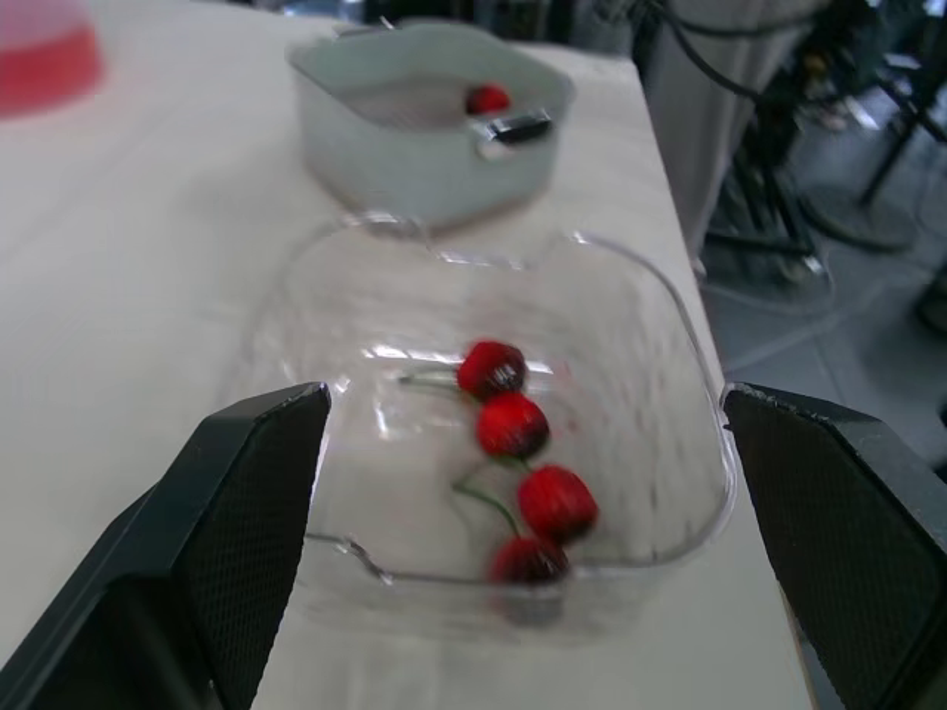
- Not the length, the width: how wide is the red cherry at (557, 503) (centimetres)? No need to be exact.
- Probably around 3 centimetres.
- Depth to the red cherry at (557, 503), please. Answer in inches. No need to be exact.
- Roughly 9 inches from the viewpoint.
